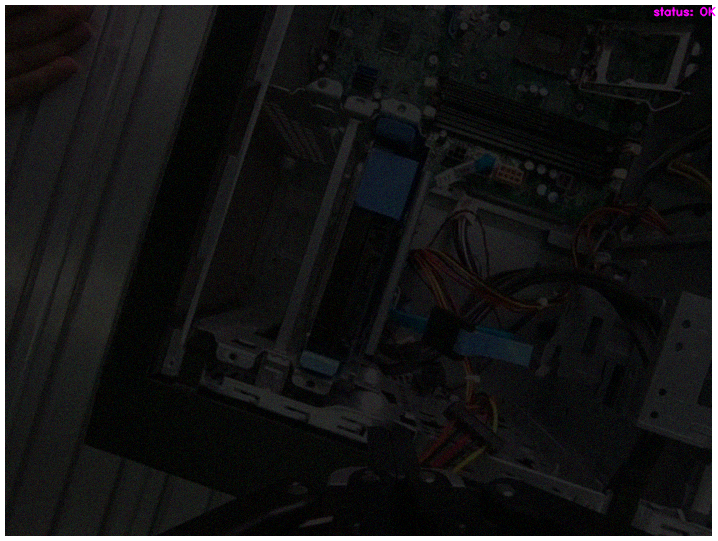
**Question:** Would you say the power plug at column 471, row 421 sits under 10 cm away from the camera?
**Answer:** No.

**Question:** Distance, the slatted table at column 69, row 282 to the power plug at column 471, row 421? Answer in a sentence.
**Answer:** distance from the slatted table at column 69, row 282 to the power plug at column 471, row 421 is roughly 34.5 cm

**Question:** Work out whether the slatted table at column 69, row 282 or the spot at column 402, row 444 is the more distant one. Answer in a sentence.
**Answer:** Checking the slatted table at column 69, row 282 against the spot at column 402, row 444, the farther from the camera turns out to be the slatted table at column 69, row 282.

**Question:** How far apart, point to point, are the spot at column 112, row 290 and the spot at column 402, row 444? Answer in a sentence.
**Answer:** In the real scene, the spot at column 112, row 290 and the spot at column 402, row 444 are separated by 31.5 cm, point to point.

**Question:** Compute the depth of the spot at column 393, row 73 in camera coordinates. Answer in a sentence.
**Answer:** In camera coordinates, the spot at column 393, row 73 has a depth of 33.7 cm.

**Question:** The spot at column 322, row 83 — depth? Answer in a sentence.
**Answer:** The z-distance from the camera to the spot at column 322, row 83 is 19.3 cm.

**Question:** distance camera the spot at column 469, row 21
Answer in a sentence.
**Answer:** The spot at column 469, row 21 is at a depth of 33.6 cm.

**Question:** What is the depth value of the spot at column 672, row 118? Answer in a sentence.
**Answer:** Seen from the camera, the spot at column 672, row 118 lies at a depth of 32.9 cm.

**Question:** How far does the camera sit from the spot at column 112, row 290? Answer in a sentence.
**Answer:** Relative to the camera, the spot at column 112, row 290 sits at a depth of 36.3 cm.

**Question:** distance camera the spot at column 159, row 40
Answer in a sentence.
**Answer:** The camera is separated from the spot at column 159, row 40 by 36.1 cm.

